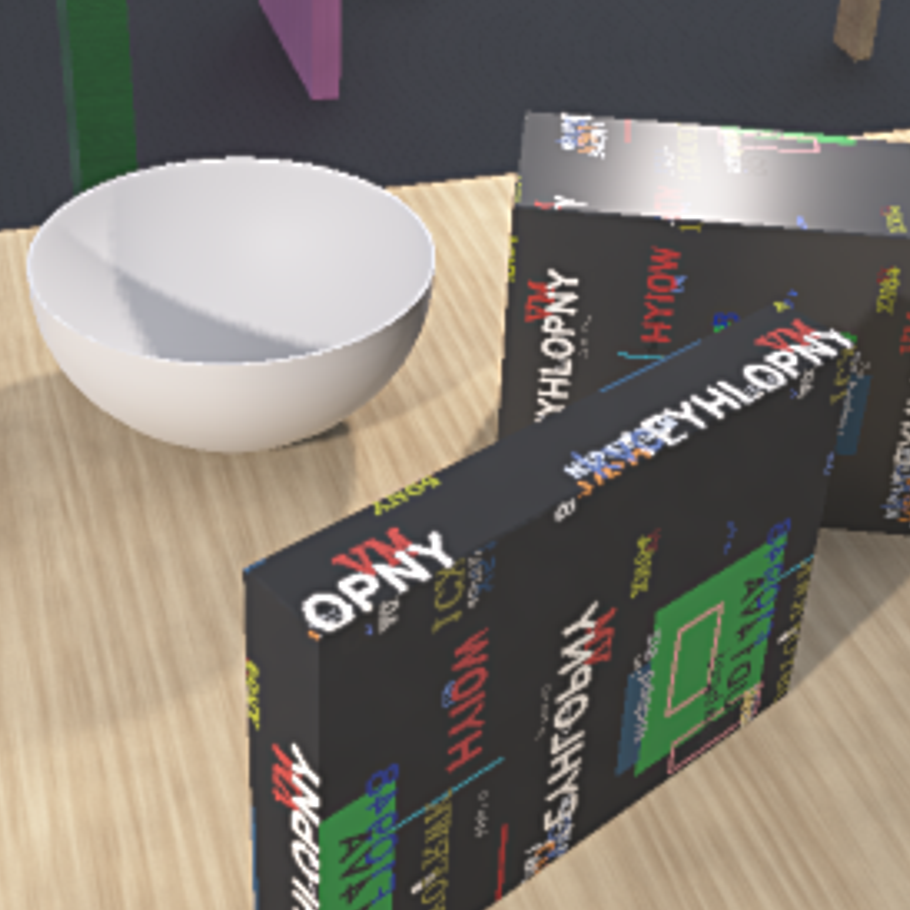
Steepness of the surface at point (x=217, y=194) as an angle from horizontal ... 81°
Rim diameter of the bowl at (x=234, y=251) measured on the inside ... 0.167 m
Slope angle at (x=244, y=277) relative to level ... 49°
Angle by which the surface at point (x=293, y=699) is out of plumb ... 0°
